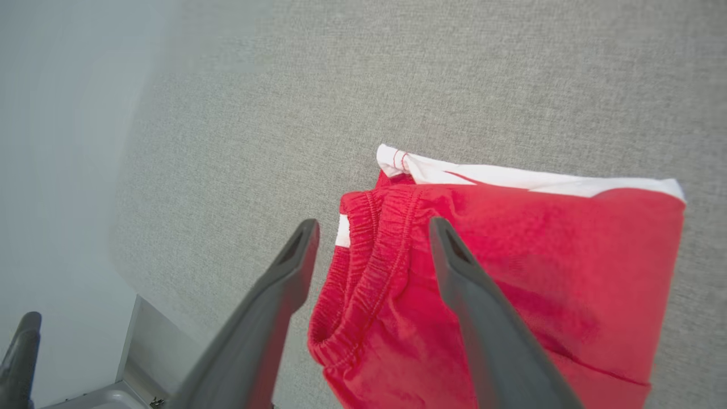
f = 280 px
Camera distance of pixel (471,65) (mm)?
Roughly 189 mm

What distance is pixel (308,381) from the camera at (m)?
Roughly 0.223 m

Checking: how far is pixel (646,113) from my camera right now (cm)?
Roughly 14.4 cm

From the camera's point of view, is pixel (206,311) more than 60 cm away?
No

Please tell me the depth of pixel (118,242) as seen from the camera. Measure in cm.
Roughly 37.2 cm

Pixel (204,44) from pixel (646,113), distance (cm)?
Roughly 42.1 cm

